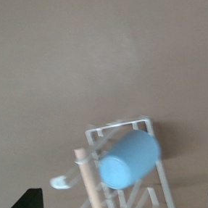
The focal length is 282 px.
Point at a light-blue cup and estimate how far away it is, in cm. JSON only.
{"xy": [129, 159], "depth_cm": 41.3}
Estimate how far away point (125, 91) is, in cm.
55.0
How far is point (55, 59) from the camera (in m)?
0.570
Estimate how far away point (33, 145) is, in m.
0.626
